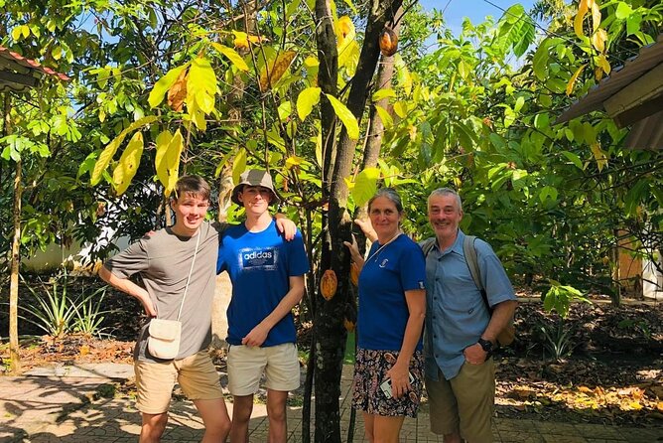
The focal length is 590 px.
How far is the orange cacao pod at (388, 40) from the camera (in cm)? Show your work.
Edges: (388, 28), (388, 56)
Real size ≈ 12.2 cm
Size in the image = 56 − 28 = 28 px
Distance from the camera = focal length × real size ÷ size in the image = 590 × 12.2 ÷ 28 = 257.1 cm
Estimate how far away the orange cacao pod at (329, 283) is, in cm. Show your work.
Edges: (330, 269), (326, 300)
Real size ≈ 15.1 cm
Size in the image = √((330 − 326)² + (300 − 269)²) = 31 px
Distance from the camera = focal length × real size ÷ size in the image = 590 × 15.1 ÷ 31 = 287.4 cm
